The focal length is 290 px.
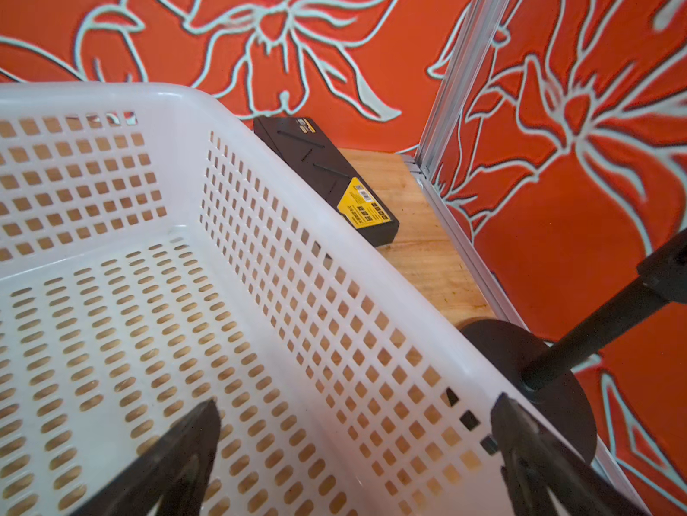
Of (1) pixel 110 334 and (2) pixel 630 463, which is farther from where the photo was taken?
(2) pixel 630 463

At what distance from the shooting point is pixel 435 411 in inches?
5.32

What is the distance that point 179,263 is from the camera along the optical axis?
0.249 metres

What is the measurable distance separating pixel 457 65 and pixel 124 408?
1.795 feet

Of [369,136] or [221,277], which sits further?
[369,136]

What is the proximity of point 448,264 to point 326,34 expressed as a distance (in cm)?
33.2

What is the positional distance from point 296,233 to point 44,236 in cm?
18.9

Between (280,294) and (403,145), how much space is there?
439 mm

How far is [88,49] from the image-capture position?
0.348 meters

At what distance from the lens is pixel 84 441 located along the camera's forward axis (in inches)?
6.45

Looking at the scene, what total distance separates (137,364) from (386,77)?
1.550 ft

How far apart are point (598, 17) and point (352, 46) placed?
286mm

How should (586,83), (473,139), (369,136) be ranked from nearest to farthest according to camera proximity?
(586,83), (473,139), (369,136)

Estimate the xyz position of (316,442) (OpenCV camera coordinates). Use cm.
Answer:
(-1.6, 10.7, 18.4)

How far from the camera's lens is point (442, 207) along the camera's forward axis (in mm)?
453

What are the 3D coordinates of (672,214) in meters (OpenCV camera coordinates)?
(0.256, -0.031, 0.211)

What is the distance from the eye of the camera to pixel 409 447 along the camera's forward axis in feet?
0.490

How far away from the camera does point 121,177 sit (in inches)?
9.16

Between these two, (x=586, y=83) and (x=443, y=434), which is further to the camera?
(x=586, y=83)

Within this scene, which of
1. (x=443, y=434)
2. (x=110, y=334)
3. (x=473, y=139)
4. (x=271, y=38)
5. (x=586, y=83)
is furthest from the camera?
(x=473, y=139)

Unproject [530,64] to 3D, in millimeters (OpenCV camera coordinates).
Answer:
(223, -213, 327)

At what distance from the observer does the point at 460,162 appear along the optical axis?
0.445m

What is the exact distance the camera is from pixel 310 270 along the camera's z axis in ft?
0.585
